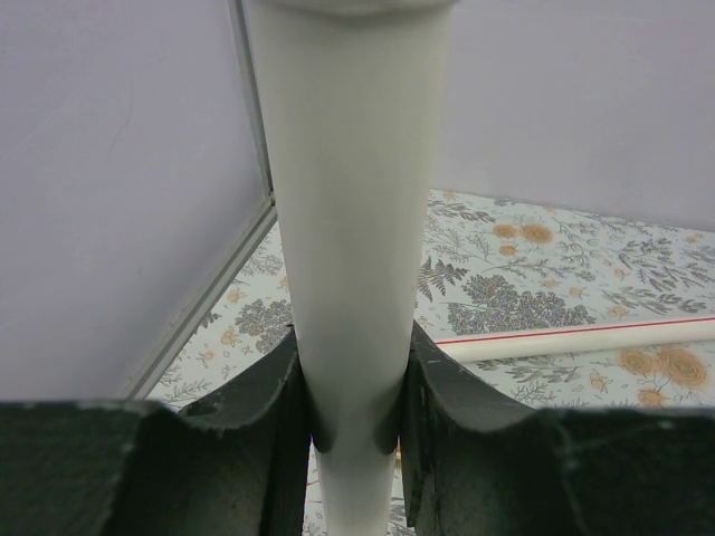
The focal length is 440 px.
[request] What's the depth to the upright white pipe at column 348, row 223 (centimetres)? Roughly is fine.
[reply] I'd say 7 cm.
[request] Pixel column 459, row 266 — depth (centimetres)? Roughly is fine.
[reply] It's about 52 cm away.
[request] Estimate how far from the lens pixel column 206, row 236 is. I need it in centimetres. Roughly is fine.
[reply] Approximately 56 cm.
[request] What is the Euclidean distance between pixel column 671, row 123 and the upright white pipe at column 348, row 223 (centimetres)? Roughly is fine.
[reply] Straight line: 58 cm.
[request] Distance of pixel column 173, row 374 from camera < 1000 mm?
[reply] yes
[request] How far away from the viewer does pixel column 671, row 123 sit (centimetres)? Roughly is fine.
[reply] Around 50 cm.
